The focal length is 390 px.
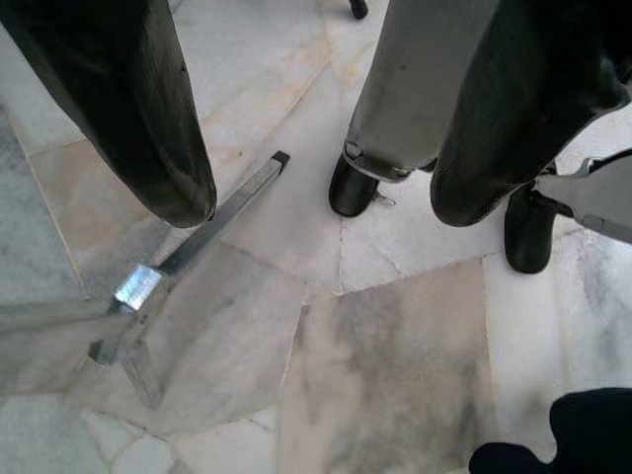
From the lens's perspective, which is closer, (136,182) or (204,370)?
(136,182)

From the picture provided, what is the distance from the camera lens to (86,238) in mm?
612

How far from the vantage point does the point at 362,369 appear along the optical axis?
0.611 metres

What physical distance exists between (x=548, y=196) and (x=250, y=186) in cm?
40.8

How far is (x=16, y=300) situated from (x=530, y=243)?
0.789 meters

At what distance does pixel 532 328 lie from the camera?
62.0cm

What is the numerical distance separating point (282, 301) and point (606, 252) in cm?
52.9

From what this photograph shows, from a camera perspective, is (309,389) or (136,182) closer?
(136,182)

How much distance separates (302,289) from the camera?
0.614m

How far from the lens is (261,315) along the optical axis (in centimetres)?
61.0

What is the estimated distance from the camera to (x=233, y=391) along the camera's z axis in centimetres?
60.2

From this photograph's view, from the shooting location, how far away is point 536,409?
612 mm

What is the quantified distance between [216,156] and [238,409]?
39.0 centimetres

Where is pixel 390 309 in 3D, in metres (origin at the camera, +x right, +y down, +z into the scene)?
(0.119, 0.104, 0.616)

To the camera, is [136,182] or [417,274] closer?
[136,182]

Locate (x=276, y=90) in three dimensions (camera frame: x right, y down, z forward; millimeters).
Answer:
(-60, -242, 629)

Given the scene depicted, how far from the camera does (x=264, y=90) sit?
629 mm

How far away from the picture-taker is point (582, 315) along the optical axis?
0.625 meters

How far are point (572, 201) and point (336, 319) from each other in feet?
1.168

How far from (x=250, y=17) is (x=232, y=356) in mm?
539

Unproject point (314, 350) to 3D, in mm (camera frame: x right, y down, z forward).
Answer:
(1, 165, 610)
